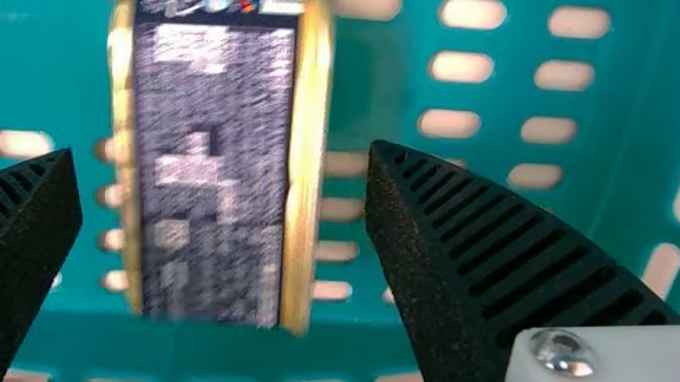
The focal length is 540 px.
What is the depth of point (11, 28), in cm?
17.2
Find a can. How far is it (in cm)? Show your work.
Location: (220, 68)
Edges: (114, 156), (322, 160)
Apparent size = sqrt((322 - 114)^2 + (160 - 156)^2) = 208 px
Actual size: about 5.2 cm
Distance from the camera = focal length * actual size / apparent size = 540 * 5.2 / 208 = 13.5 cm
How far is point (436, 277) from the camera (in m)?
0.09
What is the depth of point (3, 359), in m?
0.10
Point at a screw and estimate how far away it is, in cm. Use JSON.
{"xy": [561, 352], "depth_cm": 6.6}
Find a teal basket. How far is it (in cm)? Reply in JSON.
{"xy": [531, 54], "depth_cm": 18.1}
